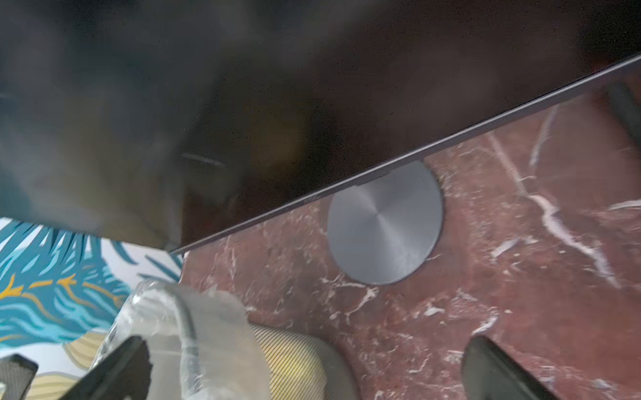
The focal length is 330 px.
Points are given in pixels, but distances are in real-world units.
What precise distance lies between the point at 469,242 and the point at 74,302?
0.680m

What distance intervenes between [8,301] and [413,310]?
25.43 inches

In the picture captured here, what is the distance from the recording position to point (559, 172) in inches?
13.39

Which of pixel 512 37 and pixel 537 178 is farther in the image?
pixel 537 178

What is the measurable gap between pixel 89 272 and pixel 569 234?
755 mm

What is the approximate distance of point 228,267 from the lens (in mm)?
630

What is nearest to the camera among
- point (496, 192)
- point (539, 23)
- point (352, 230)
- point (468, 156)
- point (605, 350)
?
point (539, 23)

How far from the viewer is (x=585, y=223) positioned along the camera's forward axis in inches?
12.42

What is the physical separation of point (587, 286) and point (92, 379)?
0.365 meters

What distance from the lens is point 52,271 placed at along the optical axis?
1.901 ft

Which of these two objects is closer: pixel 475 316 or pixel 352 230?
pixel 475 316

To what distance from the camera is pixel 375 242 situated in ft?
1.443

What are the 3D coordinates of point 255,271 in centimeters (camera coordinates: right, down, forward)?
(-11.7, 11.5, 58.5)

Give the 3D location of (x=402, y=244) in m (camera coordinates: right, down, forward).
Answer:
(0.100, 0.049, 0.416)

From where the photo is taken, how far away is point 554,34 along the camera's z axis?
18.0 centimetres

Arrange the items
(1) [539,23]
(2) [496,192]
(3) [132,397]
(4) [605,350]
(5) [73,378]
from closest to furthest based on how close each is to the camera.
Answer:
(3) [132,397] → (1) [539,23] → (4) [605,350] → (2) [496,192] → (5) [73,378]

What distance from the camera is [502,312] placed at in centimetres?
33.7

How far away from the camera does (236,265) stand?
2.035 feet

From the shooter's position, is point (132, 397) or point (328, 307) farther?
point (328, 307)

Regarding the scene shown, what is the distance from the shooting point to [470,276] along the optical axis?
0.365 m

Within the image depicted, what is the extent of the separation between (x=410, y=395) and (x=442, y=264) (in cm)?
13.3

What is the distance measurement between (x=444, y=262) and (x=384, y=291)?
8.2 cm

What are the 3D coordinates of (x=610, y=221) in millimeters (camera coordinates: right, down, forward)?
(256, 16, 305)
